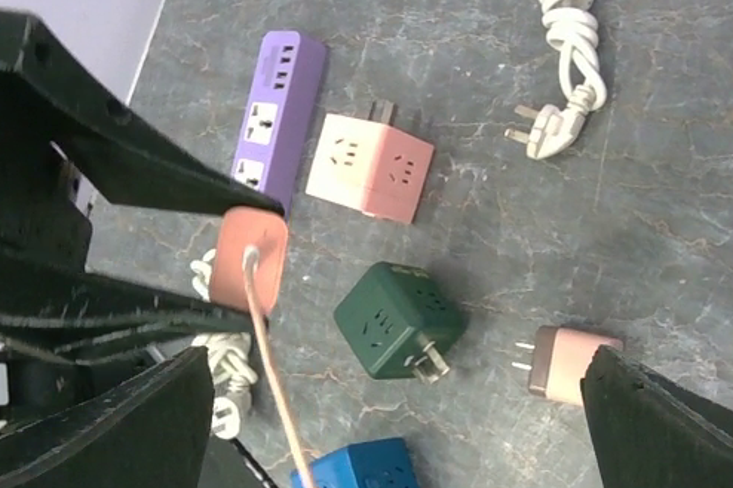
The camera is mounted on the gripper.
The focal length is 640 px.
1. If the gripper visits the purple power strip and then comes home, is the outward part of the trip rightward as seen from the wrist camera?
no
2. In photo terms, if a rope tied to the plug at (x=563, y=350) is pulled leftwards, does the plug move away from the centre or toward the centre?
toward the centre
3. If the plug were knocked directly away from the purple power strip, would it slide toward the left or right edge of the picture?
right
